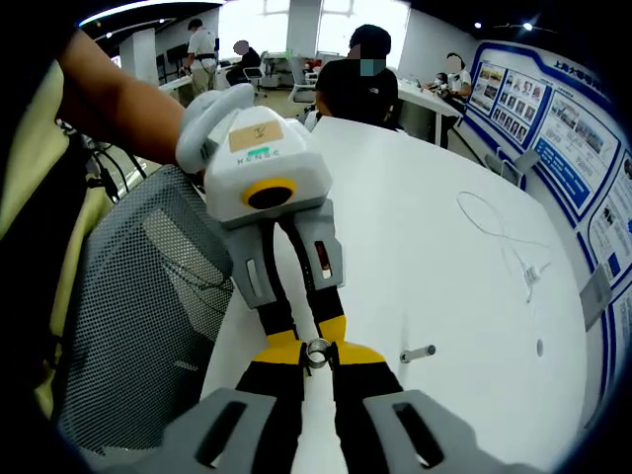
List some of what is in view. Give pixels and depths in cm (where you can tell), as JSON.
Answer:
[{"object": "bare metal pin", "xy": [420, 352], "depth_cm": 17.9}, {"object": "spring", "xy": [316, 352], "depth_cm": 11.8}, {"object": "mesh chair", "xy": [149, 307]}]

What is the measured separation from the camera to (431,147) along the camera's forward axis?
1.926 ft

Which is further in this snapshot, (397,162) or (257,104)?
(257,104)

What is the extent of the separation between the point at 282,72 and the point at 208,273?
4.724 metres

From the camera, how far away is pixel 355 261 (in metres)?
0.291

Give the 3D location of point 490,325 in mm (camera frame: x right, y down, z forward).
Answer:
(282, 134, 240)

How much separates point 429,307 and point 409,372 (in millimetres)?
98

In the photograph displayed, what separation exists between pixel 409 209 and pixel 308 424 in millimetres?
381

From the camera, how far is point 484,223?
387 millimetres

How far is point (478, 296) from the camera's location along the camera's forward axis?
0.890 ft

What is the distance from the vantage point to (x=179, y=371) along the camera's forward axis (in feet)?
0.571

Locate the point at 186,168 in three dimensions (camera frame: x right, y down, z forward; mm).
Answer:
(-74, -42, 92)

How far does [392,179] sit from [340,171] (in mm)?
118

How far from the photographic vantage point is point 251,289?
0.447 ft

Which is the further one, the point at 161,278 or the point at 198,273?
the point at 198,273

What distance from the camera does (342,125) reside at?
1.912 ft

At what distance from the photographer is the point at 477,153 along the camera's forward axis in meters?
2.442

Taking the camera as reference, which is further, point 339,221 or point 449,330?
point 339,221
